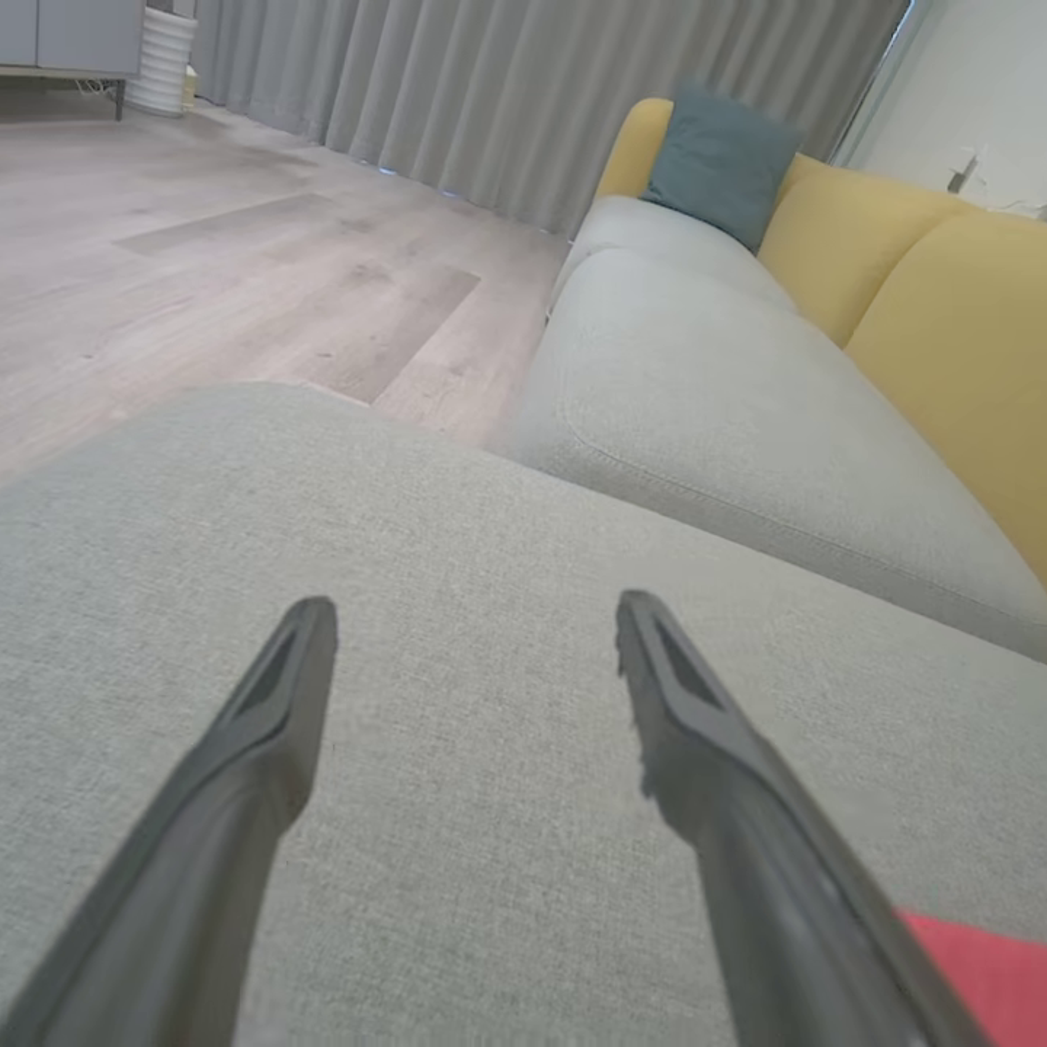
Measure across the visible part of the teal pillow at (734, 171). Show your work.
Actual span: about 44.1 cm
Endpoints: (664, 141), (779, 190)
Apparent span = sqrt((779 - 664)^2 + (190 - 141)^2) = 125 px
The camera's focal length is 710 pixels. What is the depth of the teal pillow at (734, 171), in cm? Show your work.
Distance = focal length * actual span / apparent span = 710 * 44.1 / 125 = 250.5 cm
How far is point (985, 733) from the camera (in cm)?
36.4
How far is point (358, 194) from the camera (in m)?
2.822
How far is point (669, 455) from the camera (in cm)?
65.4
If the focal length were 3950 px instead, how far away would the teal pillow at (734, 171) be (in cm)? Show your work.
Distance = focal length * actual span / apparent span = 3950 * 44.1 / 125 = 1393.6 cm
